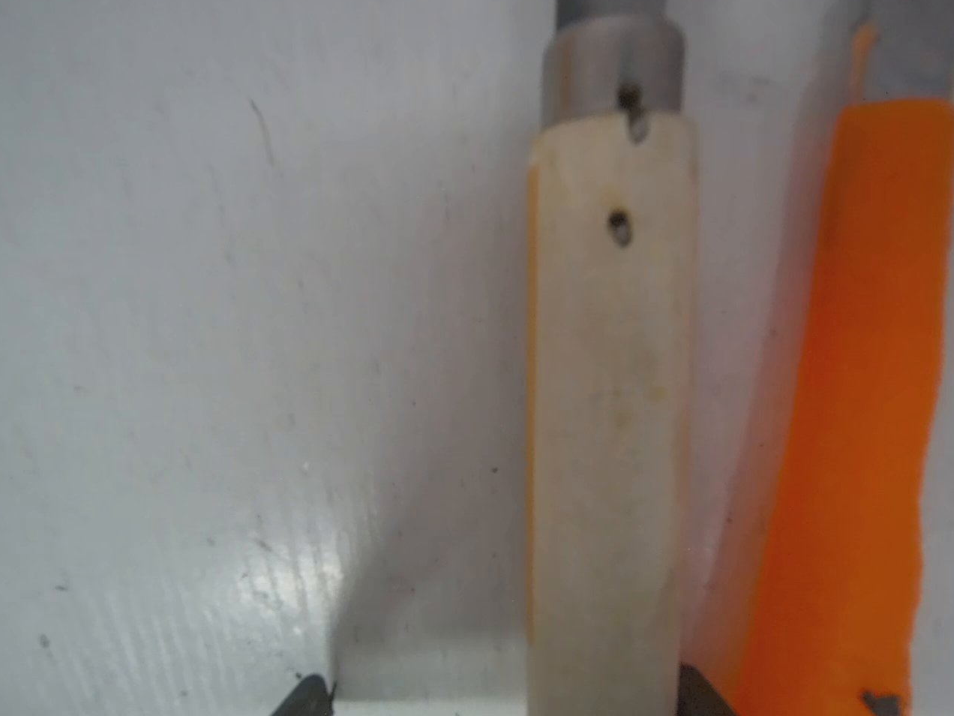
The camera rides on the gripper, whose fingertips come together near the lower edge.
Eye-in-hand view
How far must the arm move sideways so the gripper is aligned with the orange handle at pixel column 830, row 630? Right by 5.2 centimeters
